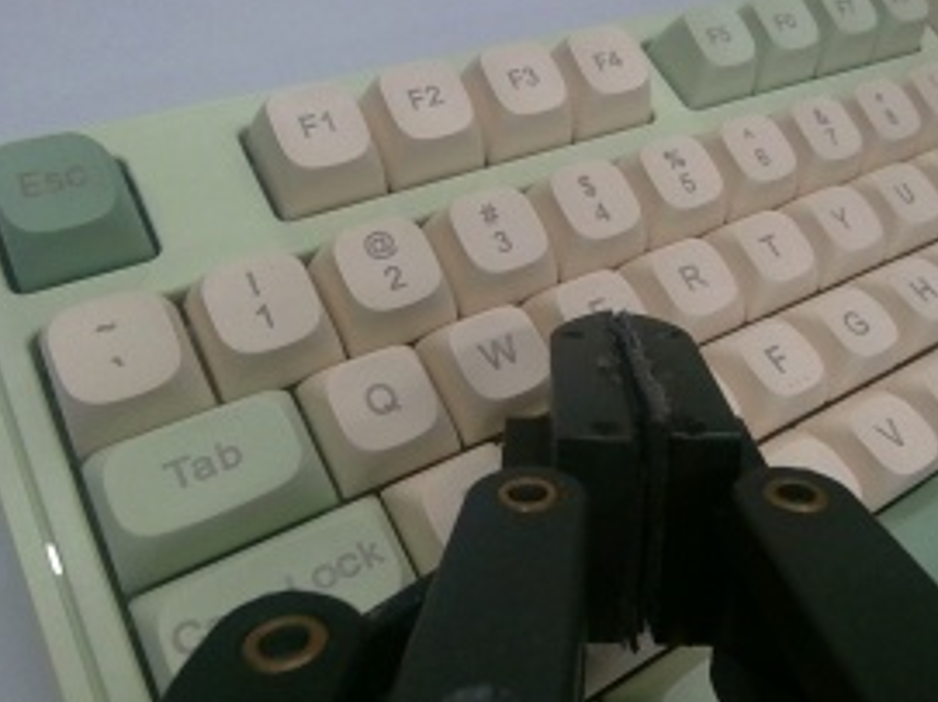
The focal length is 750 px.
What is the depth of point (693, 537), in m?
0.08
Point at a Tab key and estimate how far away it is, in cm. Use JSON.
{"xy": [202, 465], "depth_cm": 9.2}
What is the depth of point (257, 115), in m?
0.12
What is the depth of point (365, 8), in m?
0.19
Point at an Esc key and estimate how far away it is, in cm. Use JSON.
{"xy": [64, 209], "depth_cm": 10.1}
